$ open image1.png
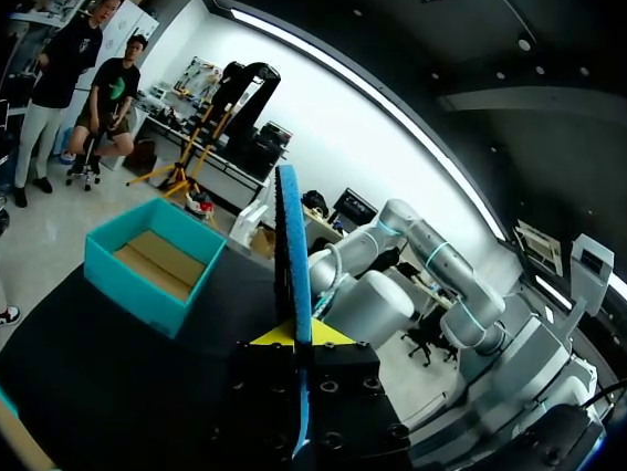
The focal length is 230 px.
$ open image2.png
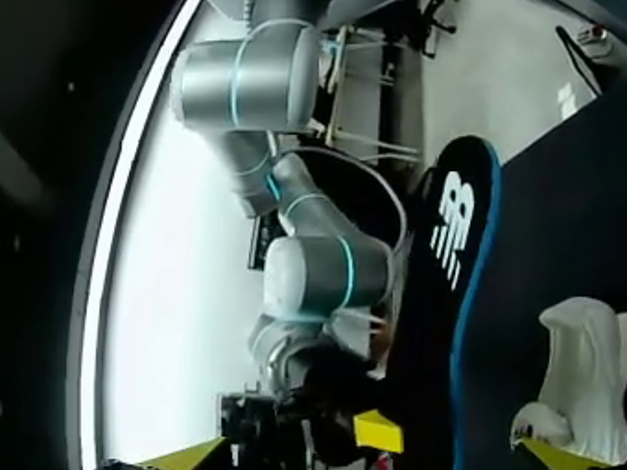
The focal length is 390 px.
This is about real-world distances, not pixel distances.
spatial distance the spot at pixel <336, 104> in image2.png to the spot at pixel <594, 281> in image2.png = 10.5 feet
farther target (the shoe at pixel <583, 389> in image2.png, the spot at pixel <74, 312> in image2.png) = the spot at pixel <74, 312> in image2.png
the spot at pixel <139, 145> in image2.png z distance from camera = 11.6 feet
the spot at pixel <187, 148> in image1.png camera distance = 7.4 feet
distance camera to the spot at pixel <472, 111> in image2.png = 7.6 feet
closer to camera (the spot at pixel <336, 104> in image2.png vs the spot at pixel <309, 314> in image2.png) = the spot at pixel <309, 314> in image2.png
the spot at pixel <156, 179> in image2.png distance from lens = 11.4 feet
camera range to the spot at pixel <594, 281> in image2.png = 1.3 feet
